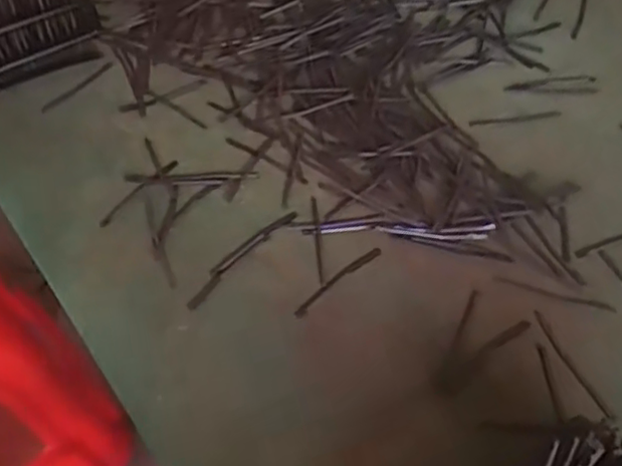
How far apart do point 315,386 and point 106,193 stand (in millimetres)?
275

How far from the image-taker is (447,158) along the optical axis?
0.617m

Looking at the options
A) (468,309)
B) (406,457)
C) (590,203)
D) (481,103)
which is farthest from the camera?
(481,103)

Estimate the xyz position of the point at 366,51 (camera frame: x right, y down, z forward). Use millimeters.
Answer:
(61, -201, 717)

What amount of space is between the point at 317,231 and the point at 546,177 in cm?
22.6

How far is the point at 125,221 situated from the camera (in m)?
0.588

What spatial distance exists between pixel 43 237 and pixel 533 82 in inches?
20.42

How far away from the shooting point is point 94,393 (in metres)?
1.060

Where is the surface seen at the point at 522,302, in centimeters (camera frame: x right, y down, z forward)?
(17.3, 5.7, 52.7)

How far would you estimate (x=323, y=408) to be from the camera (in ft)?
1.585

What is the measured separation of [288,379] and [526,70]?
432 millimetres

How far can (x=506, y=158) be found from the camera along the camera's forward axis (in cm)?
62.4

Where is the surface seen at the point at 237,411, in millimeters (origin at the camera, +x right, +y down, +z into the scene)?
(-54, 132, 483)

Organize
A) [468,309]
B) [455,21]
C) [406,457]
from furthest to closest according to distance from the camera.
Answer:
[455,21] > [468,309] > [406,457]

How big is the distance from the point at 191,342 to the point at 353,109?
0.282 meters

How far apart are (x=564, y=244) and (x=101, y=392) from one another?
80.9 centimetres

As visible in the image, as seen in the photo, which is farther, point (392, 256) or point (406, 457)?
point (392, 256)

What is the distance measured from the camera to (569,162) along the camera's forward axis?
62.3cm

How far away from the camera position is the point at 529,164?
62.0 centimetres

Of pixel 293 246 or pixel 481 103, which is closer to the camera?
pixel 293 246

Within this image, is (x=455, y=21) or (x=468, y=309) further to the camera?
(x=455, y=21)

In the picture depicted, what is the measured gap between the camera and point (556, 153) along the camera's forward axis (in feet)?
2.059

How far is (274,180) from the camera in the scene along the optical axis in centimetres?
61.1
